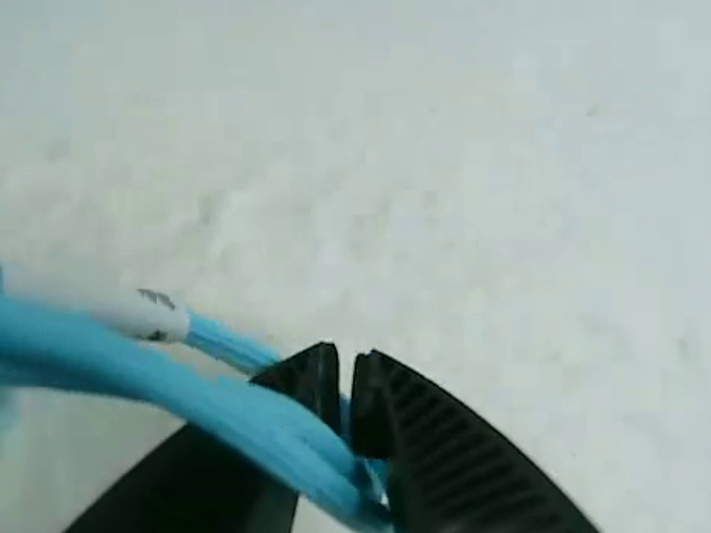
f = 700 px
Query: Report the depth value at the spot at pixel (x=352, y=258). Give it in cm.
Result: Approximately 24.0 centimeters.
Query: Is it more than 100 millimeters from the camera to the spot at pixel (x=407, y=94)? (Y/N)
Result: Y
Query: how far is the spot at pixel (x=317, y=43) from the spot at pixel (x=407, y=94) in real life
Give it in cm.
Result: About 4.8 centimeters apart.
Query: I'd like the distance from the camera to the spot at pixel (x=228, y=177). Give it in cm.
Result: Around 25.9 centimeters.
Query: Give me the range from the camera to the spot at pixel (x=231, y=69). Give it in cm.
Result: Its depth is about 28.7 centimeters.
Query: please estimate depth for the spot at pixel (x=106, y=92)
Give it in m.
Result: The depth is 0.282 meters.
